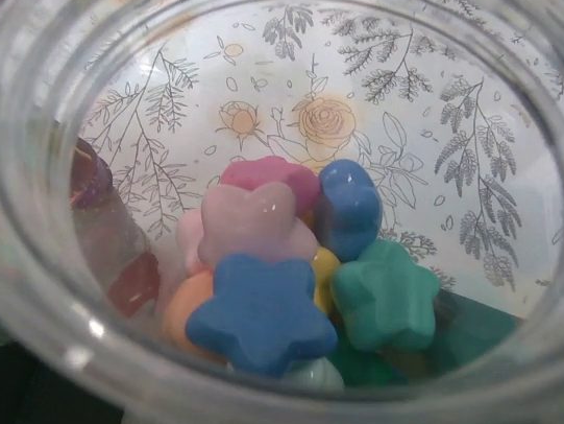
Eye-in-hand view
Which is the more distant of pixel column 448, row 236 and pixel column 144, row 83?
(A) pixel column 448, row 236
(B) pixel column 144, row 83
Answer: (B) pixel column 144, row 83
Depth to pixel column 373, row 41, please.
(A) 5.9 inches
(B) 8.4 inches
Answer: (B) 8.4 inches
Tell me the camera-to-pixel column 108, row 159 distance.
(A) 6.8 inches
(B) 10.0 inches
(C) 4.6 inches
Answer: (A) 6.8 inches
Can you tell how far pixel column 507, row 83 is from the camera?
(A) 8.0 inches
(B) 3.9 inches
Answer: (A) 8.0 inches
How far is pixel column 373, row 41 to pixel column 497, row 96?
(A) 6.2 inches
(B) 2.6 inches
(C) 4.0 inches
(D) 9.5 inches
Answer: (B) 2.6 inches
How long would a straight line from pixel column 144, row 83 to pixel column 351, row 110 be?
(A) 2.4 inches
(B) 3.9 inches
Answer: (B) 3.9 inches
